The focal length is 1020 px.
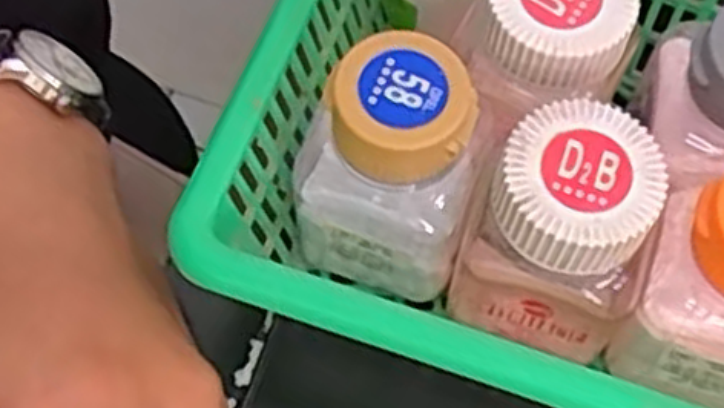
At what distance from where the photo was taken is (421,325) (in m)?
0.211

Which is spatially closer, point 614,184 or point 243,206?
point 614,184

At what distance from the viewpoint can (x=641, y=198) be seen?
20.6cm

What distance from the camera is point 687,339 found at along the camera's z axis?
8.68 inches

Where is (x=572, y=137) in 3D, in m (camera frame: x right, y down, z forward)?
(0.044, -0.014, 0.212)

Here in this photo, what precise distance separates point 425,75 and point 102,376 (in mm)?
88

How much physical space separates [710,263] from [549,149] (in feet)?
0.134

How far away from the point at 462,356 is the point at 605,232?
0.039 m

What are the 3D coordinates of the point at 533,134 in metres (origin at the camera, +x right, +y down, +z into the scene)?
(0.036, -0.015, 0.213)

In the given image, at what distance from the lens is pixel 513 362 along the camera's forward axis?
20.8 cm

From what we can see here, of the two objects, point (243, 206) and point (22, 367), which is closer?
point (22, 367)

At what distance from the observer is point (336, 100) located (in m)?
0.212

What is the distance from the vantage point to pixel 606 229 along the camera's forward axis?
203mm

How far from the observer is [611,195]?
207 millimetres

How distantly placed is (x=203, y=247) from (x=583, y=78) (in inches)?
3.65

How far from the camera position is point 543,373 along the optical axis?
0.679 ft

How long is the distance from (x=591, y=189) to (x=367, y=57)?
0.179ft

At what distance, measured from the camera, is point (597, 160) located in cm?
21.1

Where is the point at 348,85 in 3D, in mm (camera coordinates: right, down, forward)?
(-3, -25, 213)
